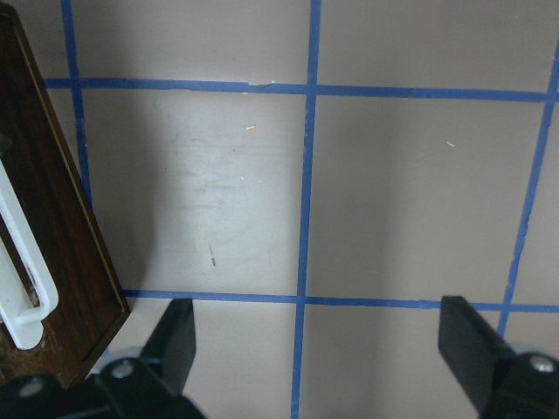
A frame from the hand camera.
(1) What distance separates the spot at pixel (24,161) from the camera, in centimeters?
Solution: roughly 35.7 centimeters
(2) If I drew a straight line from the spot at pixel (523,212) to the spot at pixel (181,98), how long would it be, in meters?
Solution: roughly 0.379 meters
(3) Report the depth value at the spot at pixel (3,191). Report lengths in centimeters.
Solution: roughly 27.4 centimeters
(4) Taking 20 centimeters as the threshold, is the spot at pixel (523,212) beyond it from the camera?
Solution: yep
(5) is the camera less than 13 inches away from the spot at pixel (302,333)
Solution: nope
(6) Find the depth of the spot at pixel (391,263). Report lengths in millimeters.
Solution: roughly 458 millimeters
